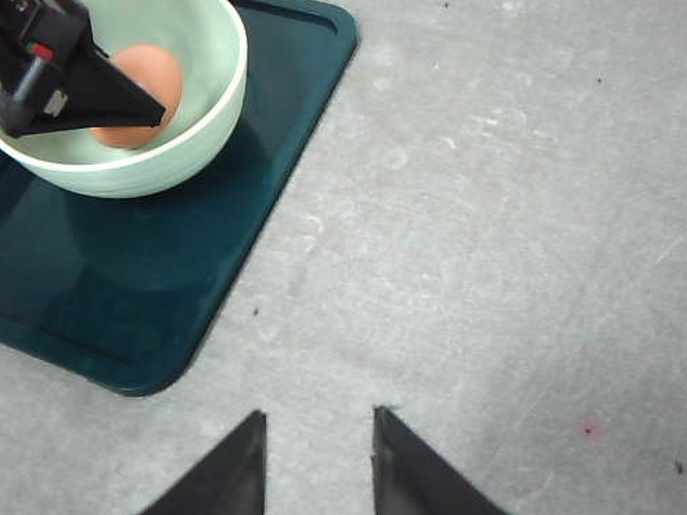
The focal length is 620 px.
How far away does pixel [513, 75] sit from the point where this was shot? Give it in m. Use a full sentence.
Along the camera's viewing axis, pixel [513, 75] is 0.376 m out.
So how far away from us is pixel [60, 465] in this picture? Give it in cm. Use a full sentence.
Pixel [60, 465] appears at a camera distance of 27.0 cm.
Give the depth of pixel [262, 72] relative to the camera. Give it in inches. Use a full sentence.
From the lens, pixel [262, 72] is about 15.0 in away.
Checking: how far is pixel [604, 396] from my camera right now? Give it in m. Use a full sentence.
Relative to the camera, pixel [604, 396] sits at a depth of 0.279 m.
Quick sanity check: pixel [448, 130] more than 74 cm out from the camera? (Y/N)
N.
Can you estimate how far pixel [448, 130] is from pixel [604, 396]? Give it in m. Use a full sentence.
A string stretched from pixel [604, 396] to pixel [448, 130] would measure 0.163 m.
